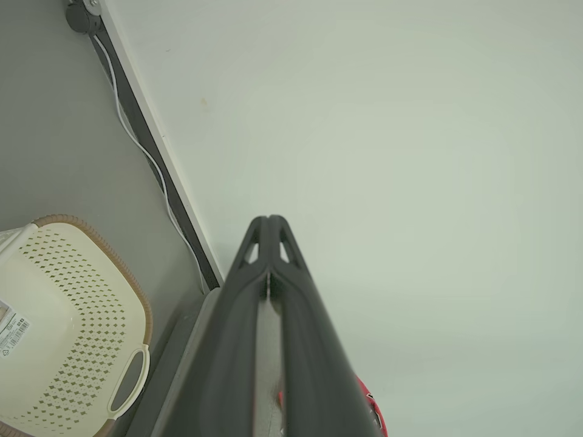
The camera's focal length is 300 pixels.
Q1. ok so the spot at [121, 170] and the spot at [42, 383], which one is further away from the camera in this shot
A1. spot at [121, 170]

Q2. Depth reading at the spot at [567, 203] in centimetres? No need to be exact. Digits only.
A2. 66

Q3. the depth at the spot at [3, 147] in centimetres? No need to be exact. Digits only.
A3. 37

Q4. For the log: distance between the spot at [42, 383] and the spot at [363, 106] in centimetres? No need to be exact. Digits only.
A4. 70

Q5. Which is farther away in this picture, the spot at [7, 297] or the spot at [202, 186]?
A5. spot at [202, 186]

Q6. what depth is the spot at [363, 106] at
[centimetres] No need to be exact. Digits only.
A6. 57

